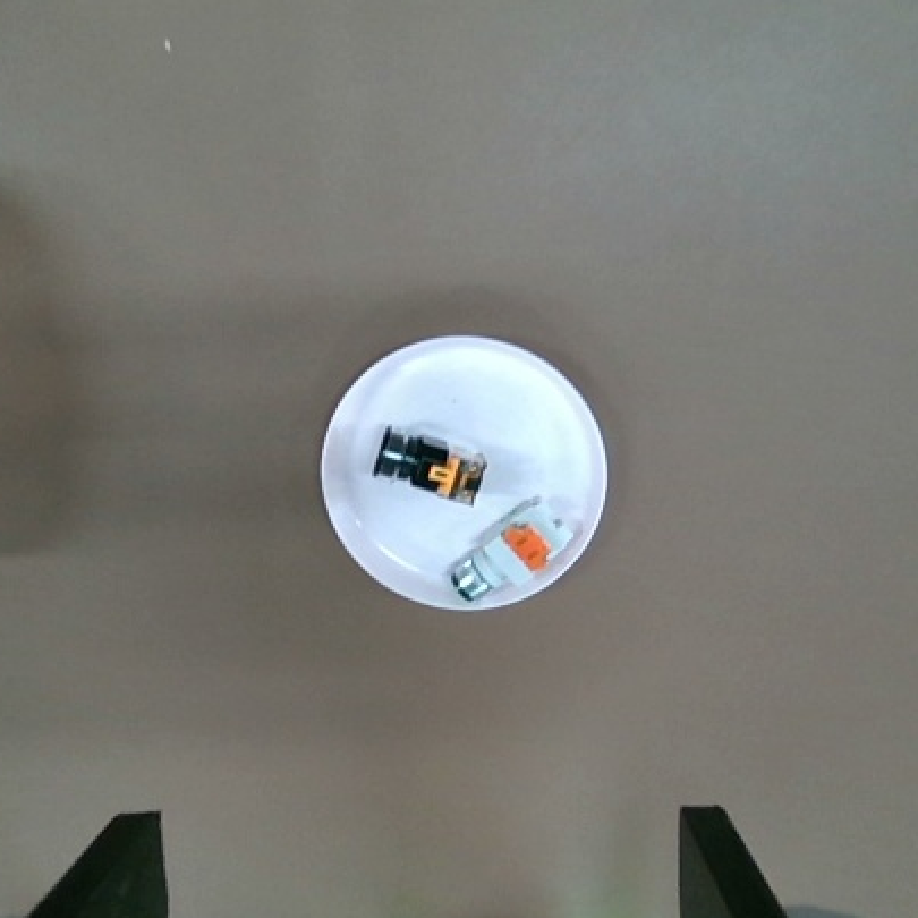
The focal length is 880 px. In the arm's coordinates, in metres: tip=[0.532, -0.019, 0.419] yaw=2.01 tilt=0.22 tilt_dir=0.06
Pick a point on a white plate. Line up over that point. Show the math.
White plate: at (481, 395)
Where the gripper would land: (509, 393)
Error right in the picture ≈ -0.017 m
Error up in the picture ≈ -0.002 m
Picture right, in the arm's axes = (cos(yaw), sin(yaw)) = (cos(2.01), sin(2.01)) = (-0.425, 0.905)
Picture up, in the arm's axes = (-sin(yaw), cos(yaw)) = (-0.905, -0.425)
Move = error right × picture right + error up × picture up = -0.017 × (-0.425, 0.905) + (-0.002) × (-0.905, -0.425) = (0.009, -0.015) m
New position = tip + move = (0.532, -0.019) + (0.009, -0.015) = (0.541, -0.034) m
Distance to move = √(0.009² + (-0.015)²) = 0.017 m
Lined up before the move (within 0.02 m)? 0.017 < 0.02, so yes
